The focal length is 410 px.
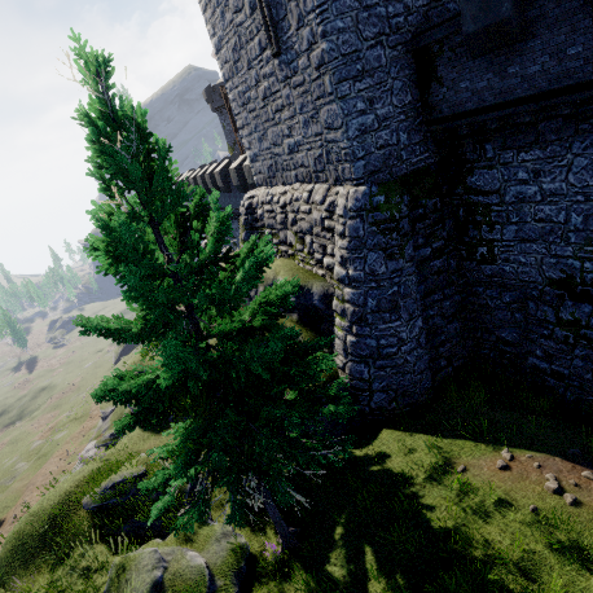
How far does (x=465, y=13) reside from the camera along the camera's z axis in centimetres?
1207

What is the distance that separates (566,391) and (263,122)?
1578cm

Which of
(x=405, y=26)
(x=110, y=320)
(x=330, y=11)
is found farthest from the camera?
(x=405, y=26)

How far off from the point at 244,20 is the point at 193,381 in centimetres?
1537

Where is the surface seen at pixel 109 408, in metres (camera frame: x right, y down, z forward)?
(-20.71, 12.41, 43.23)

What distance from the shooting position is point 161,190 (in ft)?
25.2

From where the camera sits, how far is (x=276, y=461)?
28.0ft

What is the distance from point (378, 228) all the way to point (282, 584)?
36.2 ft

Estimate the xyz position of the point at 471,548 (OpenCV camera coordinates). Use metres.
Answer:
(4.10, 5.95, 9.56)

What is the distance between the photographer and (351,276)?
48.3 ft

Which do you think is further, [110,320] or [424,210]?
[424,210]

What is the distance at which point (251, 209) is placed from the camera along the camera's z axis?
22.2 meters

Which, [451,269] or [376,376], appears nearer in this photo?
[376,376]

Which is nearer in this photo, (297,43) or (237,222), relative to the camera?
(297,43)

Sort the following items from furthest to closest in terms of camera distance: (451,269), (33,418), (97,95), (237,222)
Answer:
(33,418), (237,222), (451,269), (97,95)

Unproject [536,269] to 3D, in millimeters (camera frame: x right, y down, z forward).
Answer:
(7801, -781, 14392)

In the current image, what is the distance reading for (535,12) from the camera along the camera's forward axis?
11.3 metres

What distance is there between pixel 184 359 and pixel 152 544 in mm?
8614

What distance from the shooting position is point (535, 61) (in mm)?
11653

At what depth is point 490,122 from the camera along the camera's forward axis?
525 inches

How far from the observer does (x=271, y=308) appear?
9.25m

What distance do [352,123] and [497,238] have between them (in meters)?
6.34

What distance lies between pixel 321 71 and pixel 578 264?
9.86 metres
